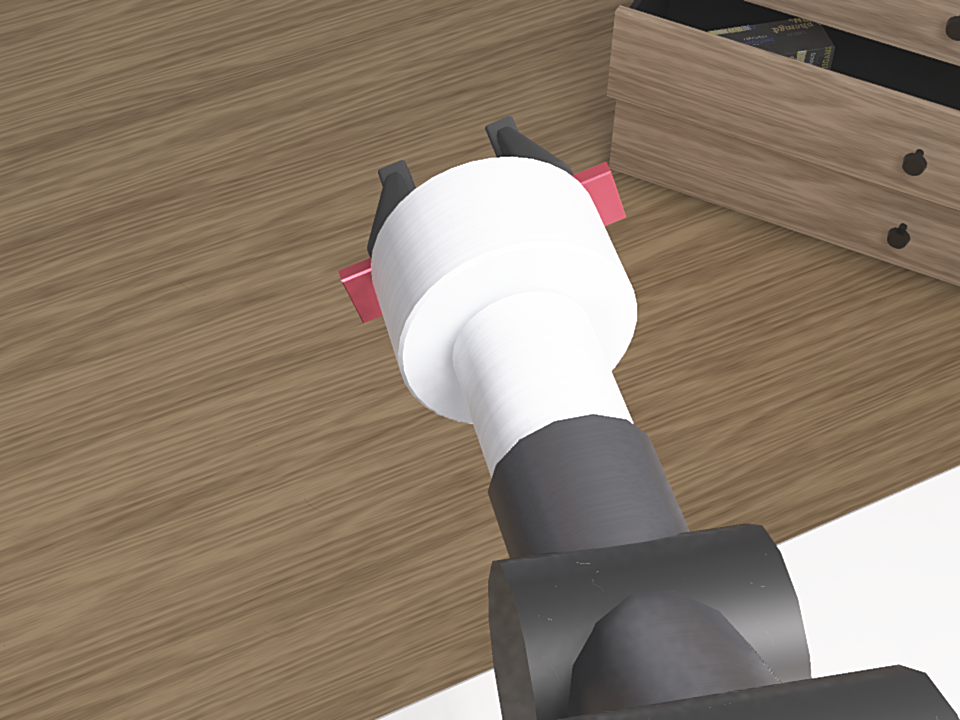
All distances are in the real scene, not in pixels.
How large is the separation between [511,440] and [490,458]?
1.3 centimetres

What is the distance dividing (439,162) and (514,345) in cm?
186.1

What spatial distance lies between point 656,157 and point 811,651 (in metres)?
1.490

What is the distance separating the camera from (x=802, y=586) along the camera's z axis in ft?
3.010

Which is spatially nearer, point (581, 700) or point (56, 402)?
point (581, 700)

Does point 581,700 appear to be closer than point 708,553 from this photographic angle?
Yes

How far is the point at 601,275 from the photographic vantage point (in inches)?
22.94

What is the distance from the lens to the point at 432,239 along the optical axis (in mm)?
580

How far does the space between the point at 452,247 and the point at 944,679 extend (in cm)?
42.8

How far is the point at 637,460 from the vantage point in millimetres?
527

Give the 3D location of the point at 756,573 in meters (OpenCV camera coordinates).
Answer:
(0.072, 0.055, 0.484)

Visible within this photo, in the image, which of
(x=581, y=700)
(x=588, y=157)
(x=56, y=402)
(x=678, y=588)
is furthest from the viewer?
(x=588, y=157)

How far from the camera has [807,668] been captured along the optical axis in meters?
0.476

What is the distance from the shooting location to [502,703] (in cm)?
52.2

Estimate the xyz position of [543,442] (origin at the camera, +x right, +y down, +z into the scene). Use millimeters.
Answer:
(18, 23, 530)

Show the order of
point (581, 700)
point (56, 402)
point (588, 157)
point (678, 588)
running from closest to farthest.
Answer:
point (581, 700) < point (678, 588) < point (56, 402) < point (588, 157)

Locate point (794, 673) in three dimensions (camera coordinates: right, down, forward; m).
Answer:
(0.080, 0.080, 0.476)

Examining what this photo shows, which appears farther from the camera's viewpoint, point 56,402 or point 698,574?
point 56,402

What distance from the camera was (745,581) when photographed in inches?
18.99

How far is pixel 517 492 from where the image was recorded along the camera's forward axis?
0.528 m

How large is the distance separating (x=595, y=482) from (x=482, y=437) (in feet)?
0.177

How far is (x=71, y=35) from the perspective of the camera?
8.376ft

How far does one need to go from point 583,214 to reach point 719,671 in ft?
0.707
